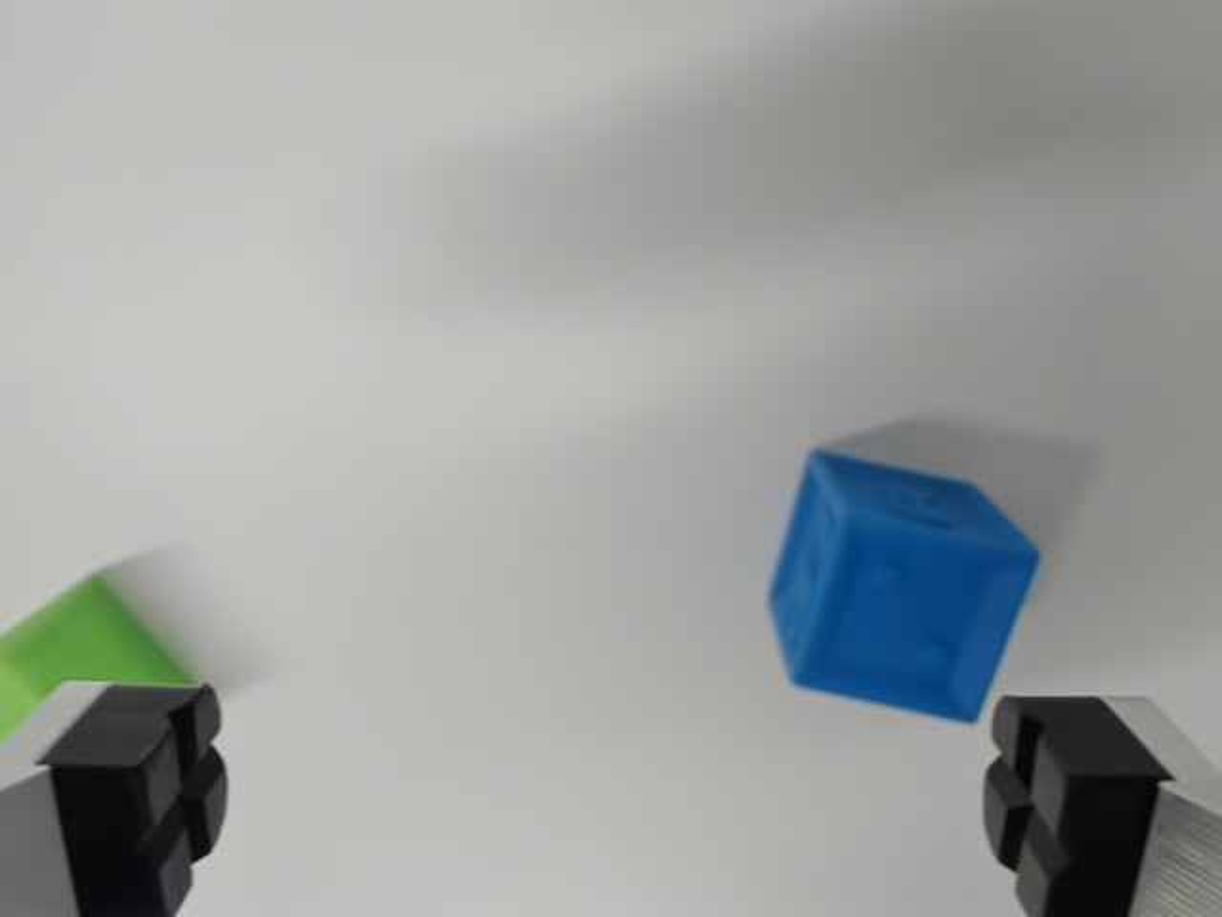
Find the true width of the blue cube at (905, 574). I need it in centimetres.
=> 7.2
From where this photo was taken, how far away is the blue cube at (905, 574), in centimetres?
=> 26.5
